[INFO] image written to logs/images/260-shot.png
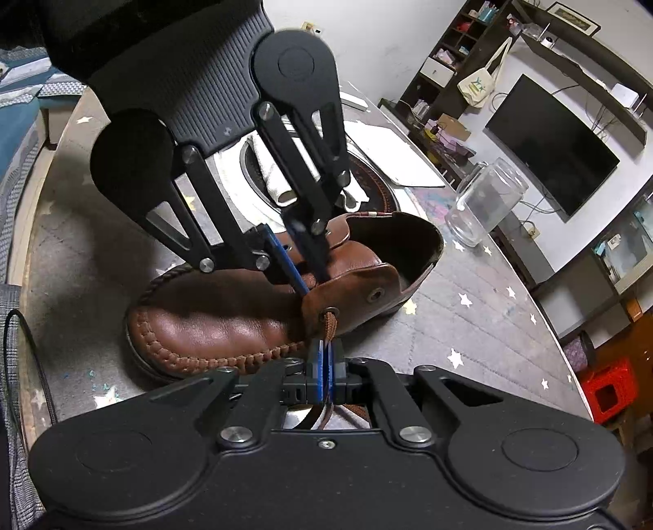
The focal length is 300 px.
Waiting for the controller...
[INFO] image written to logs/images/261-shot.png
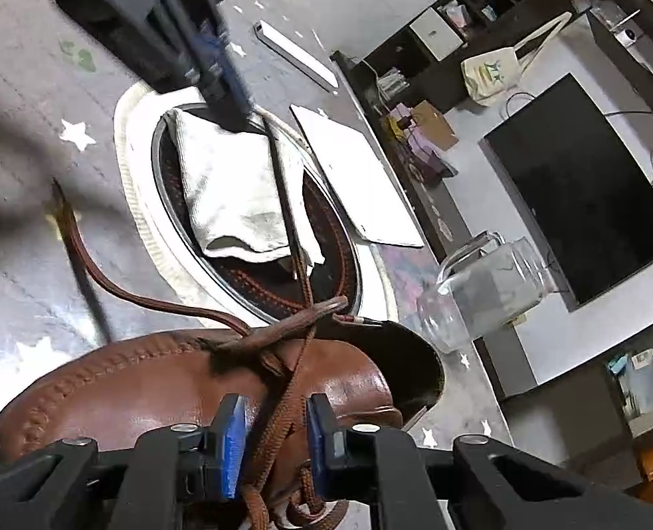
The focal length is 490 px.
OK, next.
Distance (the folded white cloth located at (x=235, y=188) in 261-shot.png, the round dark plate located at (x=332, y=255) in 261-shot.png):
124 mm
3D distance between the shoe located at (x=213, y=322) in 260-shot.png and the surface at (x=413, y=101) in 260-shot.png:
2774 mm
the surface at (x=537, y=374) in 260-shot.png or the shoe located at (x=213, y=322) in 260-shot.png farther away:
The surface at (x=537, y=374) in 260-shot.png
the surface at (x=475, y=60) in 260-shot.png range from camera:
1773 mm
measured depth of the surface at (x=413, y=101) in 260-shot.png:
2329 mm
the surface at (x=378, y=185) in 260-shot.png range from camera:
451 mm
